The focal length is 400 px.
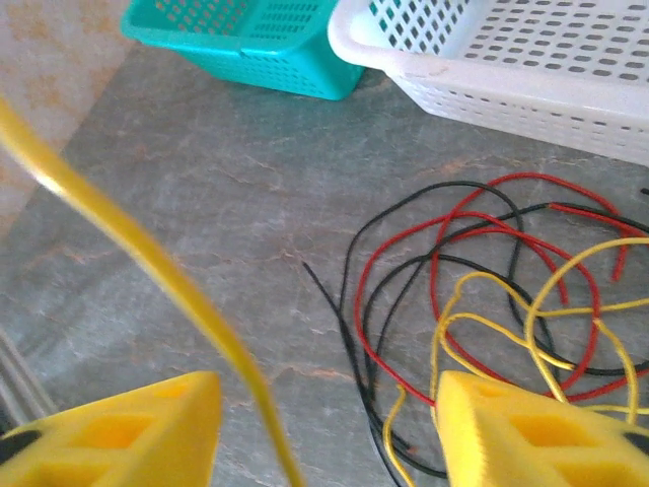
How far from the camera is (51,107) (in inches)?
23.94

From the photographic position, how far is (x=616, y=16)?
0.28 metres

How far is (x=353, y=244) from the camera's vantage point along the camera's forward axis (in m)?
0.31

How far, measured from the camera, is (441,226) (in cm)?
28.2

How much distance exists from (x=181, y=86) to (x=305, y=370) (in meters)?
0.39

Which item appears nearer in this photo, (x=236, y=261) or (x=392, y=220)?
(x=392, y=220)

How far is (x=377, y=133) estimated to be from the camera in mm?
341

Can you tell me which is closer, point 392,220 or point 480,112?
point 480,112

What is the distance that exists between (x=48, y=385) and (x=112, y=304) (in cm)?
10.5

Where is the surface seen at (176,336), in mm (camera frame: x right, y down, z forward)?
(-136, 86, 355)

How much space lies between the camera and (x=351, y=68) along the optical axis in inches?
13.48

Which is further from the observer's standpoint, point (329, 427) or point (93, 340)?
point (93, 340)

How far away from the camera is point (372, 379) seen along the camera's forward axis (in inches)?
10.47

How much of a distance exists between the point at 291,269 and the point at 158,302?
14.6cm

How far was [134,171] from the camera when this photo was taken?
0.47m

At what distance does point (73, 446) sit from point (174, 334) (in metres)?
0.32

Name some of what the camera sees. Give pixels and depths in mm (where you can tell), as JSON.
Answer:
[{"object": "grey desk", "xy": [204, 183], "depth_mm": 413}, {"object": "blurred yellow strand", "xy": [153, 255]}]

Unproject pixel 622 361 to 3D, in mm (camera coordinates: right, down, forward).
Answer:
(162, 67, 216)
